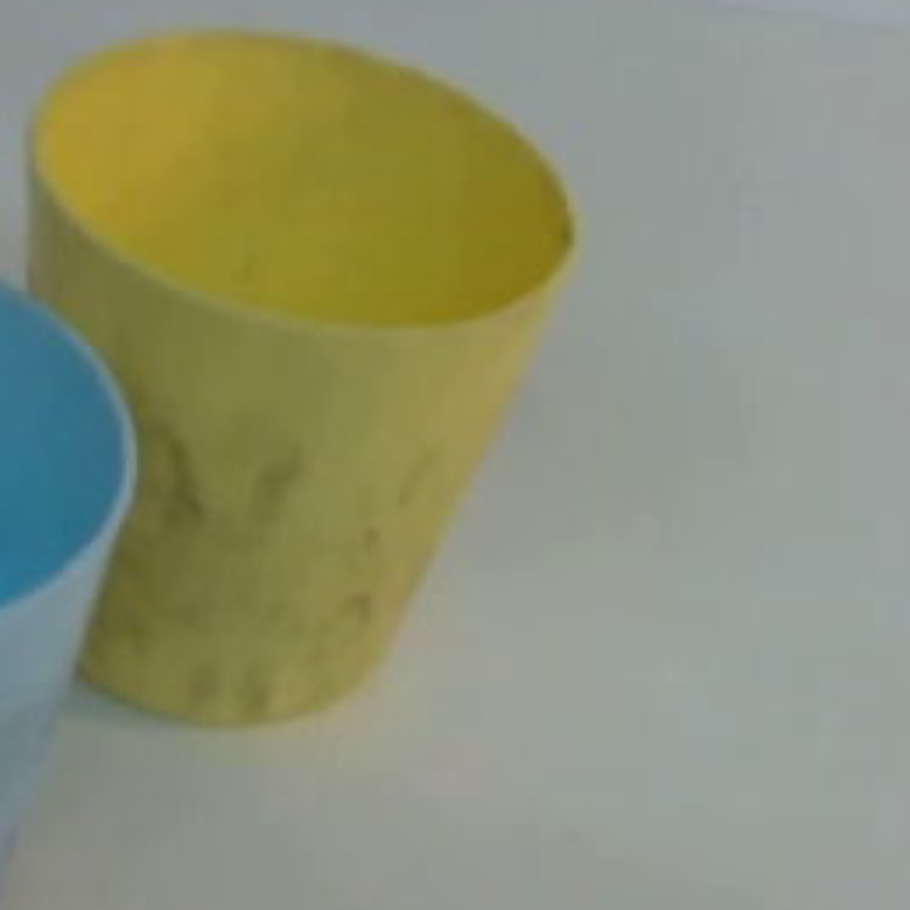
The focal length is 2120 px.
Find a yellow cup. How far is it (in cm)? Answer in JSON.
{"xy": [295, 362], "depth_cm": 26.7}
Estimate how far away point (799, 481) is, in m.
0.42
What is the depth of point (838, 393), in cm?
45.0
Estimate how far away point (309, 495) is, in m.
0.29
